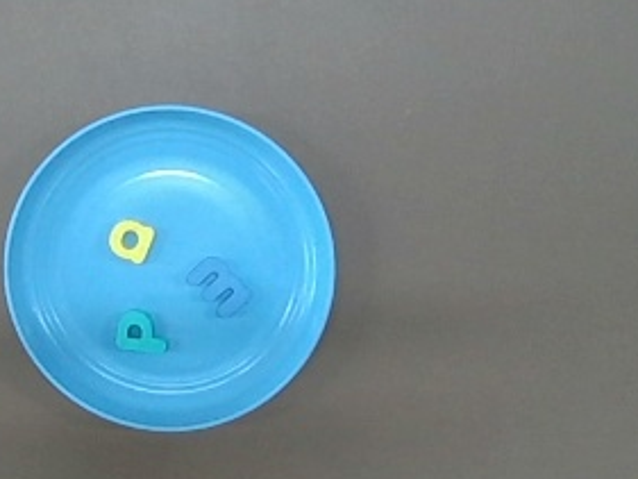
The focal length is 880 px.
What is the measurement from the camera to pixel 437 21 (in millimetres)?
554

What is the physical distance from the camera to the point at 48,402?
54.5 cm

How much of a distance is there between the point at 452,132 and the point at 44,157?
25.2 centimetres

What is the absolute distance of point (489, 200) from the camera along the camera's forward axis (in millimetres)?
571

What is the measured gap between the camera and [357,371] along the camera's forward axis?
1.876 ft

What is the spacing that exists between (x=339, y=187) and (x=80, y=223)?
16.2 centimetres

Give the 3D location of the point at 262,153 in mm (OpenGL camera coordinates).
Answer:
(-35, 51, -527)

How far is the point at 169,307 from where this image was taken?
542 millimetres

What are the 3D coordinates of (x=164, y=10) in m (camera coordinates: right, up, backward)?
(-0.094, 0.139, -0.528)

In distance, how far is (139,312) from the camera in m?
0.538

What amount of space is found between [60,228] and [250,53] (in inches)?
6.21

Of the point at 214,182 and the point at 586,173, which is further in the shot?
the point at 586,173

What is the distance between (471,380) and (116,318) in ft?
0.751

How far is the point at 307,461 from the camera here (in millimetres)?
574

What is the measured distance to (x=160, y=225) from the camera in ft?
1.761

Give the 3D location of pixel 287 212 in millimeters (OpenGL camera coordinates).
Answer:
(-21, 16, -540)

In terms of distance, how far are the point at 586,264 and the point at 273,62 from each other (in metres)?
0.234

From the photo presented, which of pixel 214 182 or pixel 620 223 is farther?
pixel 620 223

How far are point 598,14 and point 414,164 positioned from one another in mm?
141

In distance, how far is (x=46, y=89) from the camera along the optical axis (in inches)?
20.56

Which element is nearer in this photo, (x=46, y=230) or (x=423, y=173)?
(x=46, y=230)
